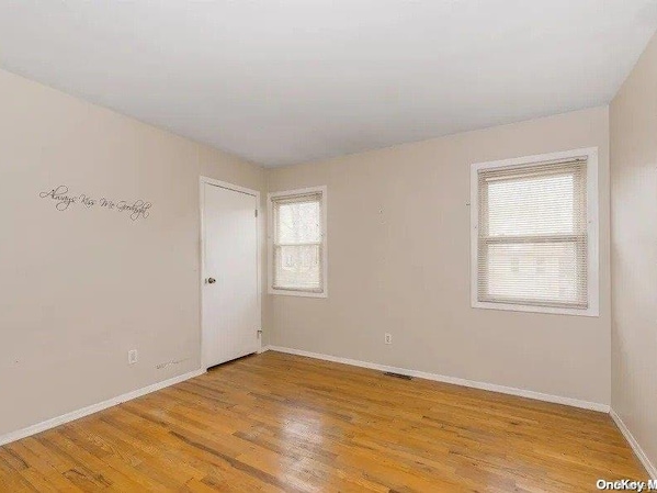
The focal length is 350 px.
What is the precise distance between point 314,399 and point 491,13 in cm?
306

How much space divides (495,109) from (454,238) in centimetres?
122

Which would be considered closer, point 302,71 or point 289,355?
point 302,71

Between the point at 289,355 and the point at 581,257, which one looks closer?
the point at 581,257

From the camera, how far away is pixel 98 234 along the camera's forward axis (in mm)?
2923

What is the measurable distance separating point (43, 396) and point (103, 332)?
573 millimetres

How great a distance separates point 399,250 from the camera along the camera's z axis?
381 centimetres

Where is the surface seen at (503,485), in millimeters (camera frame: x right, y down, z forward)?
(968, 1319, 1909)

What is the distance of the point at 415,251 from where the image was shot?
3718 millimetres

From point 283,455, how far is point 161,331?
187 cm

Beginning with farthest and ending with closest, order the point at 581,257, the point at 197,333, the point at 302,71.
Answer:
the point at 197,333, the point at 581,257, the point at 302,71

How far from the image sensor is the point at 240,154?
13.8ft

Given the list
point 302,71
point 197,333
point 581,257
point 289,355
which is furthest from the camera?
point 289,355

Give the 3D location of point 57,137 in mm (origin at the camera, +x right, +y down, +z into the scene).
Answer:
(-2065, -828, 2680)

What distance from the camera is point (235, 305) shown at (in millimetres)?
4263

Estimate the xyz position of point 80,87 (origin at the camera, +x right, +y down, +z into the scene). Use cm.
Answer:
(-185, -119, 263)

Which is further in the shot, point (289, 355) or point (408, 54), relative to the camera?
point (289, 355)

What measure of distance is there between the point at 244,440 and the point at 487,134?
3.34 meters

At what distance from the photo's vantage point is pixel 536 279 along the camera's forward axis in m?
3.09

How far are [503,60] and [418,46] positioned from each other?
1.99 feet

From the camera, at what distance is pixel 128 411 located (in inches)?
113

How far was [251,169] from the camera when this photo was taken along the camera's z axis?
15.0ft

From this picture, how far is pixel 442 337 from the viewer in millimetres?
3545
